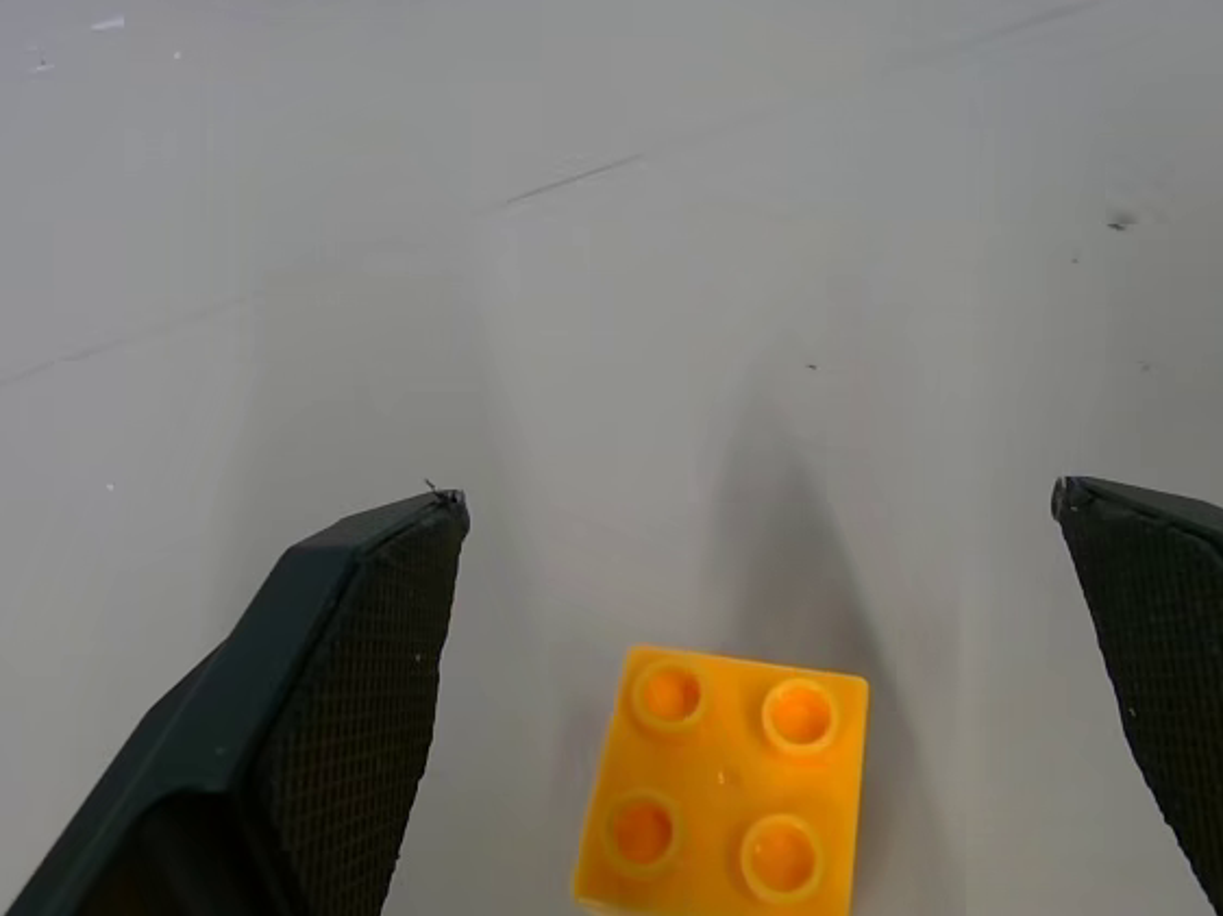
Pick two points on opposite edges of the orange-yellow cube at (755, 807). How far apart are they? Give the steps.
Real span ~ 3.4 cm
Endpoints: (594, 779), (856, 825)
Span in the image = sqrt((856 - 594)**2 + (825 - 779)**2) = 266 px
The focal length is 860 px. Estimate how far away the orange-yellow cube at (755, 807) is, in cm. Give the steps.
Distance from the camera = focal length * real span / span in the image = 860 * 3.4 / 266 = 11.0 cm
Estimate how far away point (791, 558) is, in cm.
16.5
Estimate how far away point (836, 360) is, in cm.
19.2
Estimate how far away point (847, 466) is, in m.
0.17
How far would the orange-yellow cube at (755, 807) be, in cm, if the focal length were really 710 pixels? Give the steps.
Distance from the camera = focal length * real span / span in the image = 710 * 3.4 / 266 = 9.1 cm
